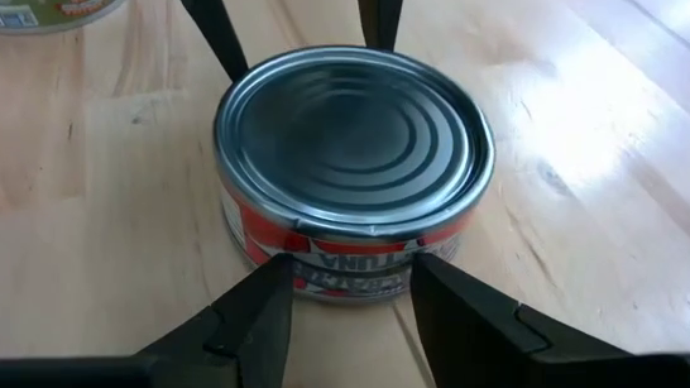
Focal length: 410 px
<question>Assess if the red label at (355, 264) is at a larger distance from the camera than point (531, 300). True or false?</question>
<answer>False</answer>
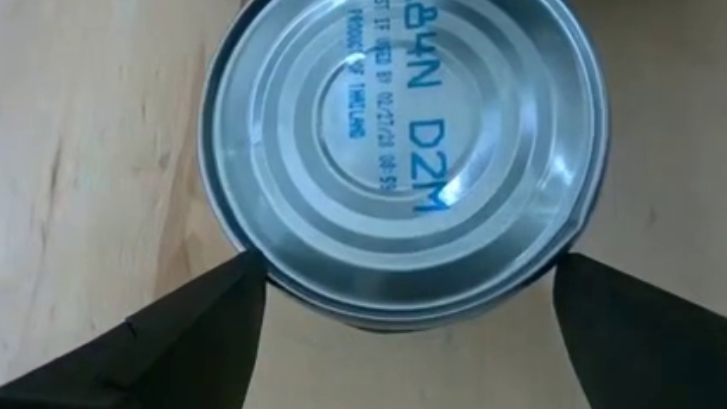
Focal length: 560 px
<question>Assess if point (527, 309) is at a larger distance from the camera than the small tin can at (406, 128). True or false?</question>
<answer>True</answer>
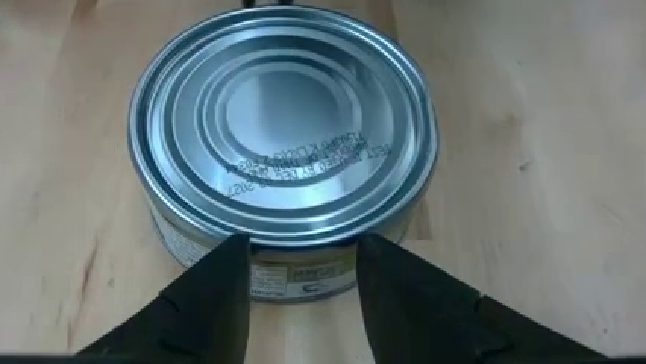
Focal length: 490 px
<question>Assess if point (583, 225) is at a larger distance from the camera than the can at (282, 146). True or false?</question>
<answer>True</answer>
